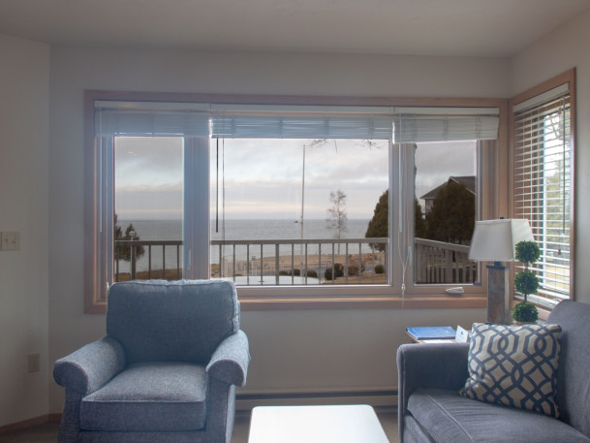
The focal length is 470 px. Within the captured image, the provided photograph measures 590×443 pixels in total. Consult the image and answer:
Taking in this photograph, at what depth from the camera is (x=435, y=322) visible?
3.35 meters

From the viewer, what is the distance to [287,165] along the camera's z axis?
346cm

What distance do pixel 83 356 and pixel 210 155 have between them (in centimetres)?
154

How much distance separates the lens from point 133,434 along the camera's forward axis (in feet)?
7.50

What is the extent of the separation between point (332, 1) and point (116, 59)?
1.60 meters

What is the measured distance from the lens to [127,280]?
133 inches

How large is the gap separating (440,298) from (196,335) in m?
1.72

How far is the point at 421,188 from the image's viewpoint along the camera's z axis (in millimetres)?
3448

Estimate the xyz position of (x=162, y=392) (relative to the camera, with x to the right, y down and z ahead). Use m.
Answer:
(-0.64, 0.83, 2.33)

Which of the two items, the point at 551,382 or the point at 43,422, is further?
the point at 43,422

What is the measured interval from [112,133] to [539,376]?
2897 millimetres

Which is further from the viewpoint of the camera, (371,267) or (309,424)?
(371,267)

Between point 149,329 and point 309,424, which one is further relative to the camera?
point 149,329

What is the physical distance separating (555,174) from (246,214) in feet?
6.67

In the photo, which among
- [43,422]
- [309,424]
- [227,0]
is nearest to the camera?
[309,424]

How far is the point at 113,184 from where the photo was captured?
132 inches

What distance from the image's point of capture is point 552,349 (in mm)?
2167

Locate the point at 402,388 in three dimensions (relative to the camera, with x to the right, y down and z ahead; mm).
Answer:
(552, 853, 2415)

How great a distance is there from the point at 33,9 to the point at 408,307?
2.95m

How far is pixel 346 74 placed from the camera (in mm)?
3320

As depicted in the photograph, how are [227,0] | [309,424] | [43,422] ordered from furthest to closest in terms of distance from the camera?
[43,422] > [227,0] > [309,424]

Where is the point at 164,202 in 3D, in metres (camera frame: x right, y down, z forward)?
(-0.91, -0.14, 3.36)

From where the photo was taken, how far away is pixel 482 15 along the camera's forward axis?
2.67 meters
